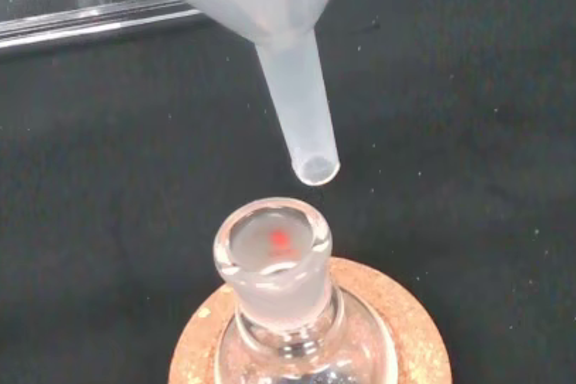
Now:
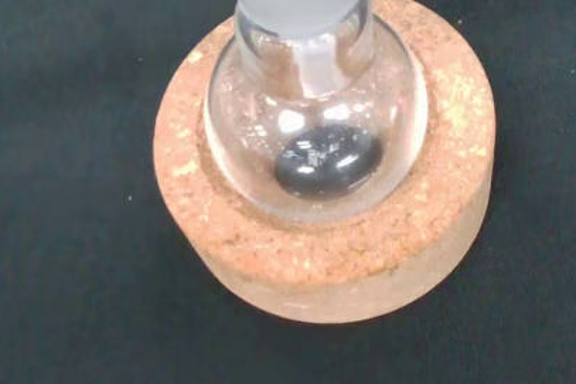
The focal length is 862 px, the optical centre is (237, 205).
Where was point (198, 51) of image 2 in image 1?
[206, 308]
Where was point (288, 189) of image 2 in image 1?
out of view
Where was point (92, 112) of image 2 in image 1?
[106, 344]
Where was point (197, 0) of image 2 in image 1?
[197, 246]
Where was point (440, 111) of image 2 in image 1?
[407, 370]
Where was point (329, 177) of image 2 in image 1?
out of view
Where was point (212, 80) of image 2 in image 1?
[222, 340]
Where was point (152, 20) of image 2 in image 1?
[158, 262]
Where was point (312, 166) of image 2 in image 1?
out of view
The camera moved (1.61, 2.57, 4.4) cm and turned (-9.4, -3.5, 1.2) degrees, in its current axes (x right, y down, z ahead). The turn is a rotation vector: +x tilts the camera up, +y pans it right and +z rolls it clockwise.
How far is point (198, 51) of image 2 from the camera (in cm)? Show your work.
Same point in image 1: (206, 308)
Lens distortion: small
Without the rotation = (206, 308) rotated by (9.4, 3.5, -1.2) degrees = (259, 166)
Parallax in y = 166 - 51 = 115 px
Pixels from centre = 166 - 205 = -39 px
Depth = (focal length * move down - pixels from centre * move ahead) / parallax = (862 * 2.57 - (-39) * 4.4) / 115 = (2215.34 - (-171.6)) / 115 = 2386.94 / 115 = 20.8 cm
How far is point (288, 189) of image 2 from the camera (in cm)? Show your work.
Same point in image 1: out of view, so can't triangulate
Estimated depth ≈ 18.9 cm
